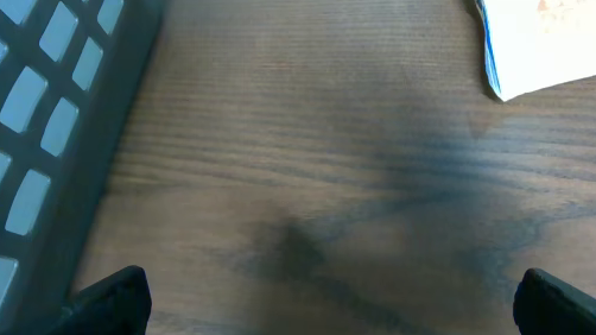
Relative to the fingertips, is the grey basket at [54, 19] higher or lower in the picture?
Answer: Higher.
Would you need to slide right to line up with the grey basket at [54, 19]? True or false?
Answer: false
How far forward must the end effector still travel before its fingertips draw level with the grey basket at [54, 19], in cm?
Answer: Approx. 9.9 centimeters.
